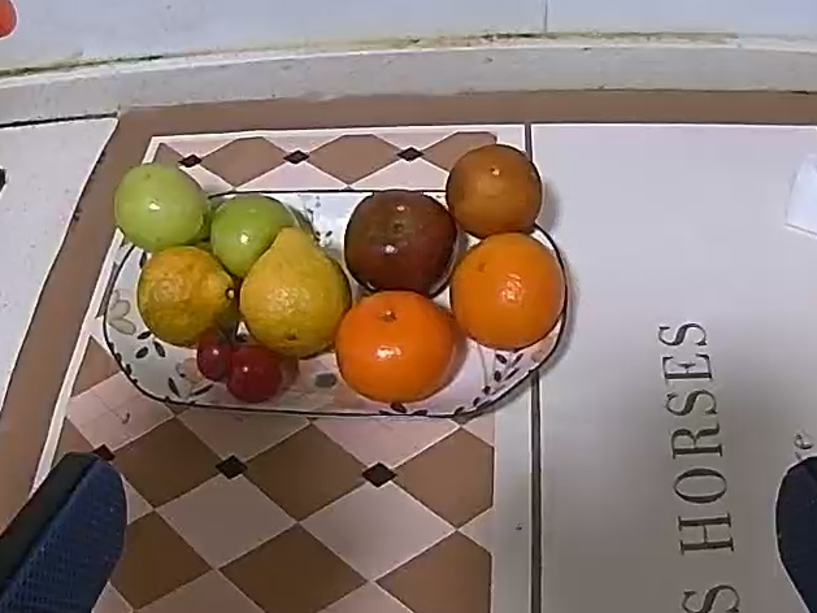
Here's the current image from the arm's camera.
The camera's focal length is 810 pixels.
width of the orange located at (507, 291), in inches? I'd say 2.4 inches.
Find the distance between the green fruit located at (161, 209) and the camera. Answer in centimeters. Close to 45.9 centimeters.
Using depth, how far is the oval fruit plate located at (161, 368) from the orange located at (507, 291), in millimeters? That's roughly 208 millimeters.
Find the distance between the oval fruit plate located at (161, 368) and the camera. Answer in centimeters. About 45.0 centimeters from the camera.
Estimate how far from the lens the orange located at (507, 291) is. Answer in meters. About 0.416 meters.
